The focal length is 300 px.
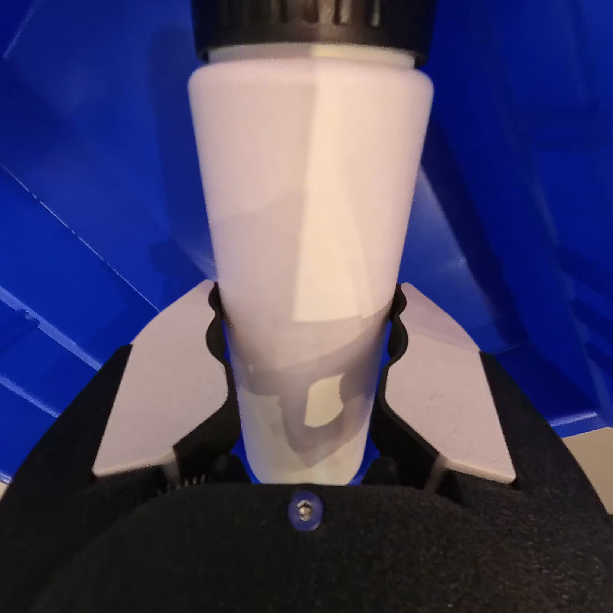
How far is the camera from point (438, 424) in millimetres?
69

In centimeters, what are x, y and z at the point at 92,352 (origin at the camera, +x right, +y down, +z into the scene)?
(-10.6, 2.2, 15.0)

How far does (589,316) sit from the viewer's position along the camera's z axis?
0.340ft

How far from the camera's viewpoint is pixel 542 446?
6.4 cm

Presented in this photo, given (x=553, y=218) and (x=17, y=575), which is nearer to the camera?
(x=17, y=575)

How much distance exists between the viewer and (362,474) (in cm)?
18.5

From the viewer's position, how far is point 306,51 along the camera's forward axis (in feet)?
0.21

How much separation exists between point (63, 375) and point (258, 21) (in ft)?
0.51

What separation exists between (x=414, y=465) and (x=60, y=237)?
19.5 cm

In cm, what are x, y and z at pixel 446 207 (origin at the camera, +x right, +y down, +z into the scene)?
(6.8, -4.8, 14.3)

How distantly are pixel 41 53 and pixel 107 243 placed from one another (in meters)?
0.08

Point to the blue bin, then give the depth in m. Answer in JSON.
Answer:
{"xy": [67, 136], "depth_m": 0.141}

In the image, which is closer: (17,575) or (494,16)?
(17,575)

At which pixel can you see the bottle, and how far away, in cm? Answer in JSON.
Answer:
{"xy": [307, 190], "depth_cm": 7.4}

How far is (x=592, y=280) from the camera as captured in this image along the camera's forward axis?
0.09 meters

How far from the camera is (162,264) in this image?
0.17m

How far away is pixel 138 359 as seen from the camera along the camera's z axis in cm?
8.4

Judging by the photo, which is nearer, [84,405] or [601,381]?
[84,405]

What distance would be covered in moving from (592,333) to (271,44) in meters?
0.14
